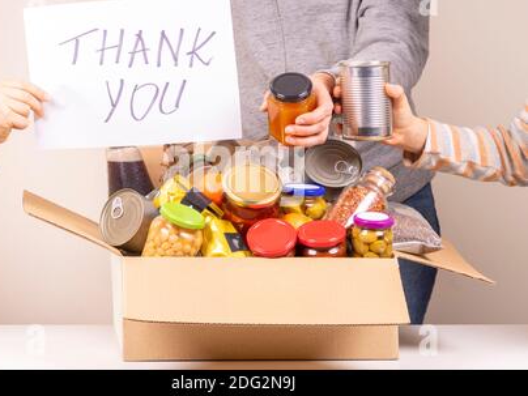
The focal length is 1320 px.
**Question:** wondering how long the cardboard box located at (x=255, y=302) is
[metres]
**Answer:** 0.609

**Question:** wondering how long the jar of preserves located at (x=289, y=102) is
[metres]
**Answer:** 0.096

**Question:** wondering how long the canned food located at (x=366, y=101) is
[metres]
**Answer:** 0.109

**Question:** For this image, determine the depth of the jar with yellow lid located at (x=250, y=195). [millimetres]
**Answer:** 1809

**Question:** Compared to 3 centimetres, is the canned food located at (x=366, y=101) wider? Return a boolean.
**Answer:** true

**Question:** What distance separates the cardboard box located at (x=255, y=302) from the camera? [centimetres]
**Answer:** 171.0

